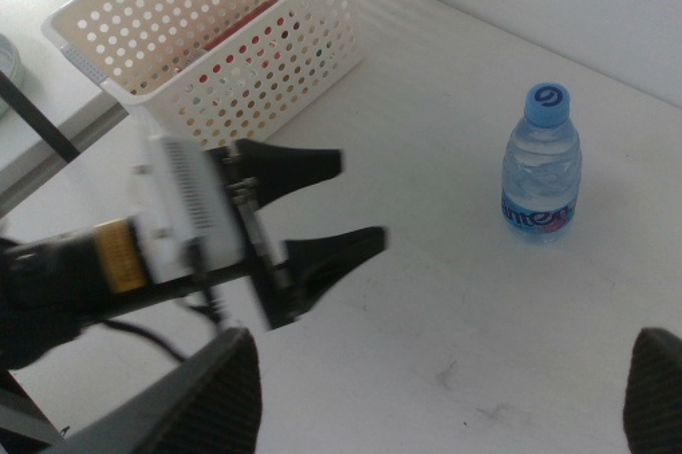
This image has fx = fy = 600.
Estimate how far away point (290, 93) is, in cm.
64.5
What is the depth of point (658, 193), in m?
0.573
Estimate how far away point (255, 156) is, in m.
0.390
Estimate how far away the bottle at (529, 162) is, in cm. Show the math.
Physical span: about 6.1 cm
Opposite edges: (503, 161), (580, 164)
Span in the image = sqrt((580 - 503)^2 + (164 - 161)^2) = 77 px
Distance = focal length * physical span / span in the image = 600 * 6.1 / 77 = 47.5 cm
